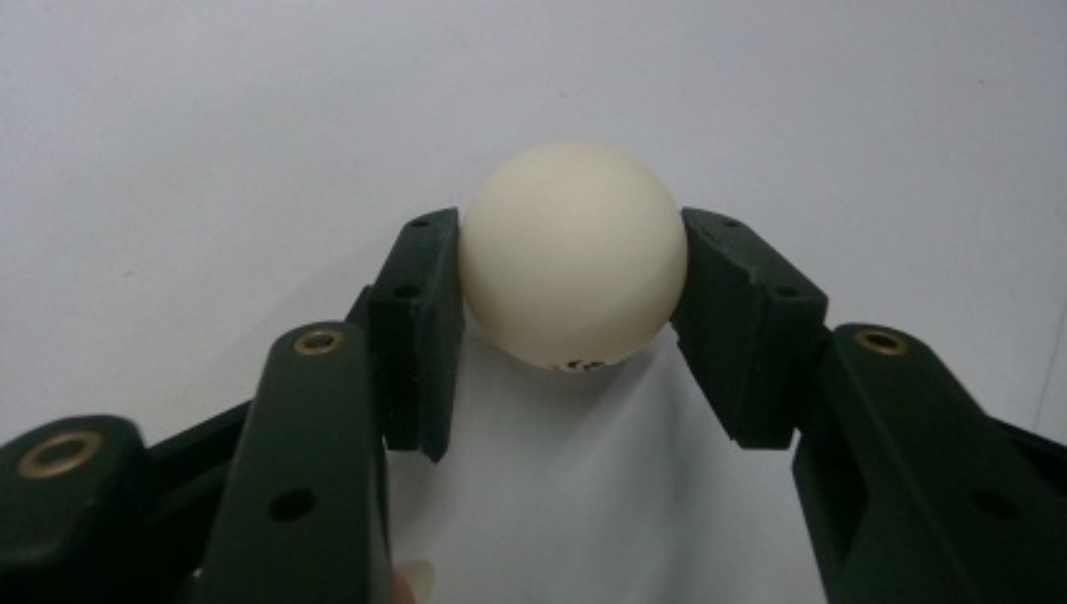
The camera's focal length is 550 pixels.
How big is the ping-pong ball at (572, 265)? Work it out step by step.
Real span ≈ 3.4 cm
Edges: (572, 142), (572, 371)
Apparent span = 371 - 142 = 229 px
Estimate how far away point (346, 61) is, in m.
0.134
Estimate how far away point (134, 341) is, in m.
0.098
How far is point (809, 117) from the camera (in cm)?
15.6
